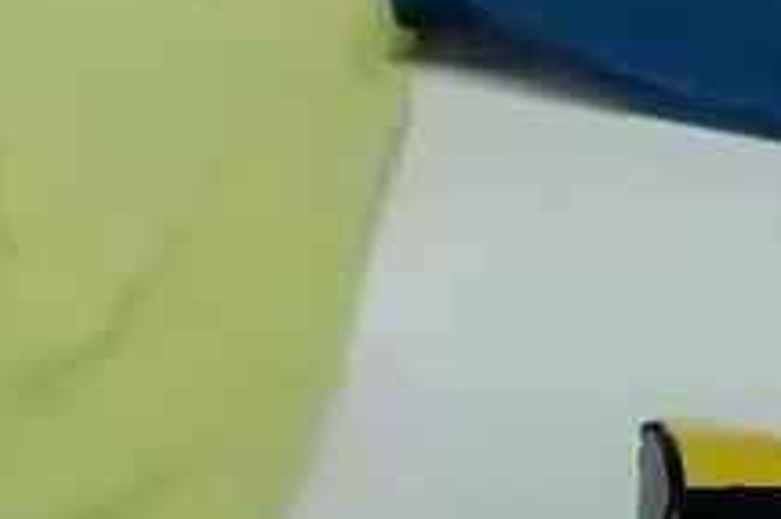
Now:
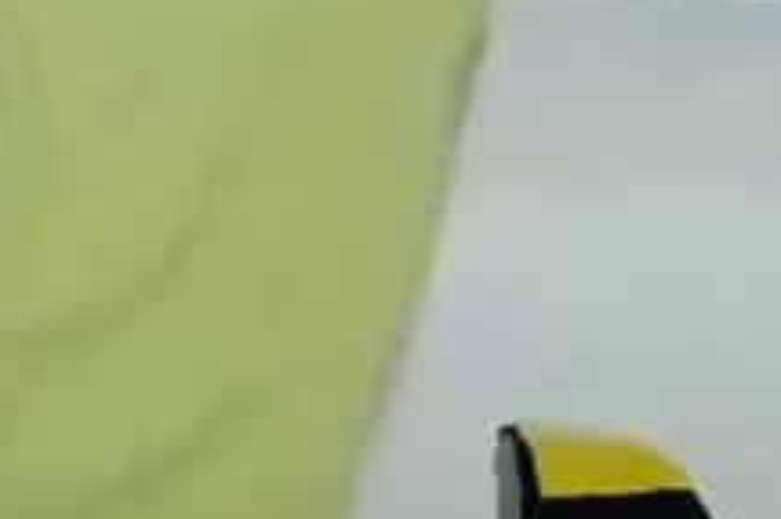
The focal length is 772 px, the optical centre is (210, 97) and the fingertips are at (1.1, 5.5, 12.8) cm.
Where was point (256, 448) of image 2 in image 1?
[197, 491]
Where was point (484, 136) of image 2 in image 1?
[399, 228]
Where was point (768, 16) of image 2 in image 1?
[665, 141]
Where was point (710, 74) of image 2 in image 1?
[601, 189]
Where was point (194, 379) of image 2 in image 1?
[139, 428]
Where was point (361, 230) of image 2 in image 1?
[289, 305]
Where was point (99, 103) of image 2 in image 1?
[46, 166]
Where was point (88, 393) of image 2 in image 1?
[41, 436]
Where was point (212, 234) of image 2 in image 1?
[154, 298]
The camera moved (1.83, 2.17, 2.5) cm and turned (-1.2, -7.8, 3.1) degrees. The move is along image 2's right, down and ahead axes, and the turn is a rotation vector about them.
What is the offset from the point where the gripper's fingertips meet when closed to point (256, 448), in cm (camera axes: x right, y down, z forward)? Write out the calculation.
Same point in image 1: (197, 491)
Lens distortion: large, but it mostly cancels out here
Corrected for the turn = (197, 491) rotated by (1.2, 7.8, -3.1) degrees = (323, 471)
Disparity in x = 323 - 256 = 67 px
Pixels from centre = 323 - 210 = 113 px
Depth = (focal length * move right - pixels from centre * move ahead) / disparity = (772 * 1.83 - 113 * 2.5) / 67 = (1412.76 - 282.5) / 67 = 1130.26 / 67 = 16.9 cm
Right of the camera ~ 1.1 cm
Down from the camera ~ 8.3 cm
From the fingertips = (right, down, depth) - fingertips = (1.1, 8.3, 16.9) - (1.1, 5.5, 12.8) = (0.0, 2.8, 4.1) cm
Would the fingertips close on that exact spot? no
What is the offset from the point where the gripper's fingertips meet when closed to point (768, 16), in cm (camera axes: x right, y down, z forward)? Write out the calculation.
Same point in image 1: (665, 141)
Lens distortion: too large to triangulate
Depth ~ 16.2 cm
Right of the camera ~ 14.5 cm
Down from the camera ~ -2.1 cm
From the fingertips = (right, down, depth) - fingertips = (14.5, -2.1, 16.2) - (1.1, 5.5, 12.8) = (13.4, -7.6, 3.4) cm
Would the fingertips close on that exact spot? no
